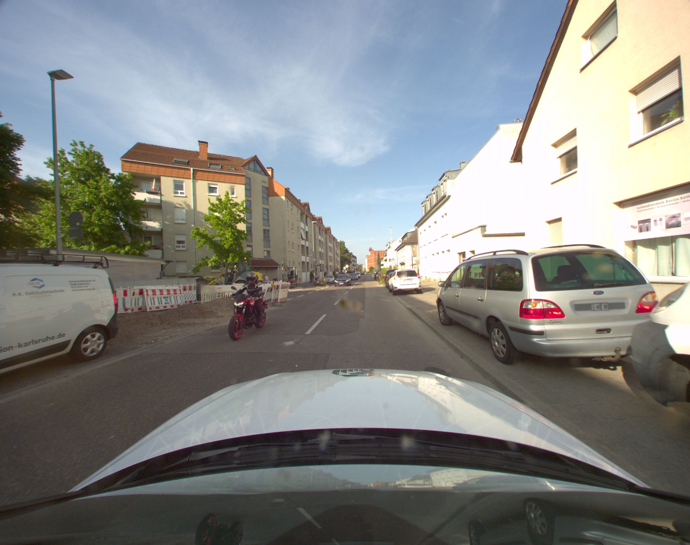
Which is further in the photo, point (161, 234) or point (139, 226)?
point (161, 234)

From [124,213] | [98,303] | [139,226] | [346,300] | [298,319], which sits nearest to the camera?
[98,303]

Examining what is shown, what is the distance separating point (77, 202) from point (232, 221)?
10.8m

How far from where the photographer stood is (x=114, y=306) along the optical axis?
5.34m

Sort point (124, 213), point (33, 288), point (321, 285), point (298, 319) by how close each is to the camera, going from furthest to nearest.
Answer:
point (321, 285), point (124, 213), point (298, 319), point (33, 288)

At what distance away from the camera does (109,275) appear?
17.7 ft

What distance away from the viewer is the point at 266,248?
34.0 metres

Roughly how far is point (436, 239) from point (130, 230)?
94.0 feet

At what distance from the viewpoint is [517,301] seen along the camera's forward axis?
349cm

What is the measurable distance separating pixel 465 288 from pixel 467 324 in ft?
2.39

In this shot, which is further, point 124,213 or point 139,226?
point 139,226

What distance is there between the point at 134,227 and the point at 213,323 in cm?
2217

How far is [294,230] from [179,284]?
81.1 feet

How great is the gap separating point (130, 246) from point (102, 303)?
21099 mm

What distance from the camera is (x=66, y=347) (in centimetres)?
443

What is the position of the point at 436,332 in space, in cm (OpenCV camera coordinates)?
(210, 148, 624)

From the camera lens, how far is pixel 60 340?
430 cm

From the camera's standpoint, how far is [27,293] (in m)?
3.95

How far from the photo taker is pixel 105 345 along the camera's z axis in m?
5.12

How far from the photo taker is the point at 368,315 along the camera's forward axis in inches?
356

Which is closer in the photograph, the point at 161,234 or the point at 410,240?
the point at 161,234

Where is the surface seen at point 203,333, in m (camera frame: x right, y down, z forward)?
(-3.88, 1.64, 6.86)

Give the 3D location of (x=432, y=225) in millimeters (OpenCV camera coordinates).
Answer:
(8940, -4850, 27991)
